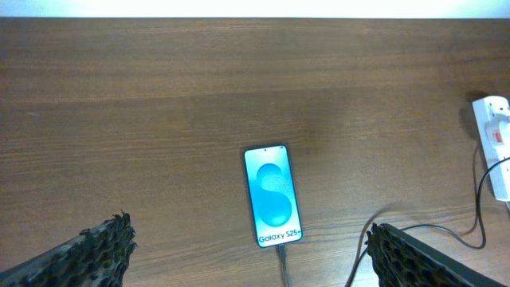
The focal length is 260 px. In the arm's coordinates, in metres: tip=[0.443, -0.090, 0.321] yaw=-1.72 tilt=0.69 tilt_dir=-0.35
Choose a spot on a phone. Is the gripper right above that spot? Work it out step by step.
Phone: pixel (273, 198)
Spot straight below the gripper: (220, 207)
Gap right in the picture ≈ 0.085 m
Gap up in the picture ≈ 0.015 m
Picture right, in the arm's axes = (cos(yaw), sin(yaw)) = (cos(-1.72), sin(-1.72)) = (-0.149, -0.989)
Picture up, in the arm's axes = (-sin(yaw), cos(yaw)) = (0.989, -0.149)
Move = gap right * picture right + gap up * picture up = 0.085 * (-0.149, -0.989) + 0.015 * (0.989, -0.149) = (0.002, -0.086) m
Target = tip + move = (0.443, -0.090) + (0.002, -0.086) = (0.445, -0.176) m
Length of the move = sqrt(0.002^2 + (-0.086)^2) = 0.086 m
Lined up (within 0.02 m)? 0.086 >= 0.02, so no
